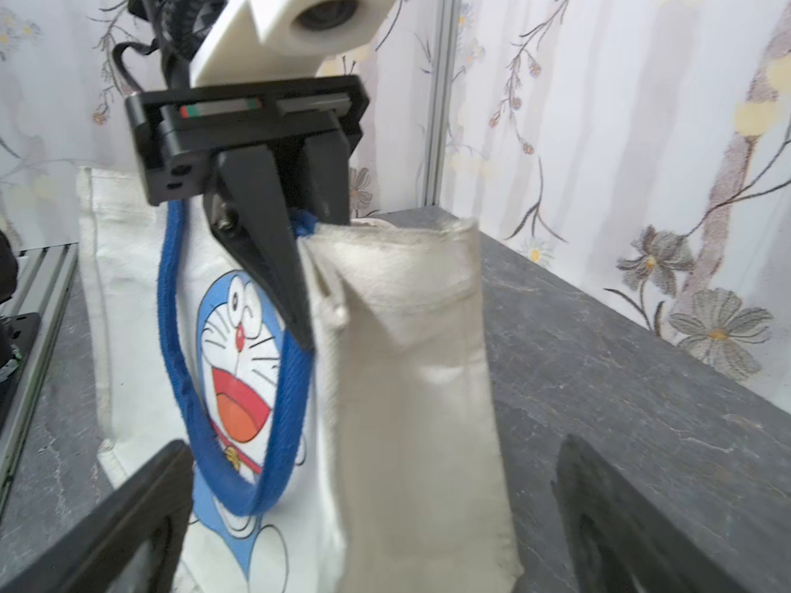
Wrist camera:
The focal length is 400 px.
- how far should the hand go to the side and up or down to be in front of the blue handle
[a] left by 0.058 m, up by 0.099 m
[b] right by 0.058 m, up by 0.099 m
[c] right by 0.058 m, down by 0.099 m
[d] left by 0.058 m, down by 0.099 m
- d
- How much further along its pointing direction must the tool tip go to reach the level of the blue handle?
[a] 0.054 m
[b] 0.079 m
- a
